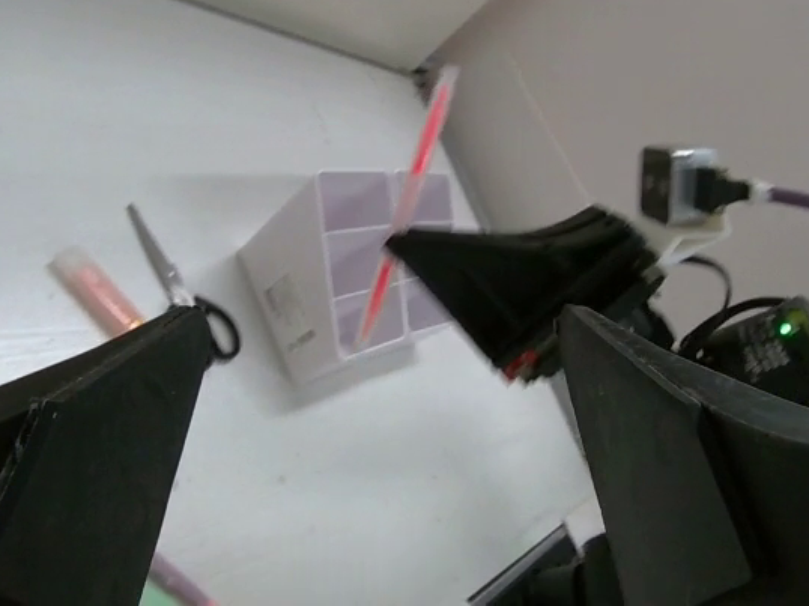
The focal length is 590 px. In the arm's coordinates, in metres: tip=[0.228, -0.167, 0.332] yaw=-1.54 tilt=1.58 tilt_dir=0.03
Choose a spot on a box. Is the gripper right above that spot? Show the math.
Box: pixel (313, 259)
Where the gripper would land: (22, 552)
Offset right in the image ≈ 0.117 m
Offset up in the image ≈ 0.224 m
Image right, in the arm's axes = (cos(yaw), sin(yaw)) = (cos(-1.54), sin(-1.54)) = (0.031, -1.000)
Image up, in the arm's axes = (-sin(yaw), cos(yaw)) = (1.000, 0.031)
Move = offset right × image right + offset up × image up = 0.117 × (0.031, -1.000) + 0.224 × (1.000, 0.031) = (0.228, -0.110) m
New position = tip + move = (0.228, -0.167) + (0.228, -0.110) = (0.456, -0.277) m
Distance to move = √(0.228² + (-0.110)²) = 0.253 m
Lined up (within 0.02 m)? 0.253 ≥ 0.02, so no
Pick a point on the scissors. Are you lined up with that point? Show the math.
Scissors: pixel (223, 351)
Where the gripper would land: (22, 552)
Offset right in the image ≈ 0.093 m
Offset up in the image ≈ 0.167 m
Image right, in the arm's axes = (cos(yaw), sin(yaw)) = (cos(-1.54), sin(-1.54)) = (0.031, -1.000)
Image up, in the arm's axes = (-sin(yaw), cos(yaw)) = (1.000, 0.031)
Move = offset right × image right + offset up × image up = 0.093 × (0.031, -1.000) + 0.167 × (1.000, 0.031) = (0.170, -0.088) m
New position = tip + move = (0.228, -0.167) + (0.170, -0.088) = (0.398, -0.255) m
Distance to move = √(0.170² + (-0.088)²) = 0.191 m
Lined up (within 0.02 m)? 0.191 ≥ 0.02, so no
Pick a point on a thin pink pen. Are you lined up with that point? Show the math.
Thin pink pen: pixel (426, 146)
Where the gripper would land: (22, 552)
Offset right in the image ≈ 0.059 m
Offset up in the image ≈ 0.146 m
Image right, in the arm's axes = (cos(yaw), sin(yaw)) = (cos(-1.54), sin(-1.54)) = (0.031, -1.000)
Image up, in the arm's axes = (-sin(yaw), cos(yaw)) = (1.000, 0.031)
Move = offset right × image right + offset up × image up = 0.059 × (0.031, -1.000) + 0.146 × (1.000, 0.031) = (0.148, -0.054) m
New position = tip + move = (0.228, -0.167) + (0.148, -0.054) = (0.376, -0.221) m
Distance to move = √(0.148² + (-0.054)²) = 0.158 m
Lined up (within 0.02 m)? 0.158 ≥ 0.02, so no
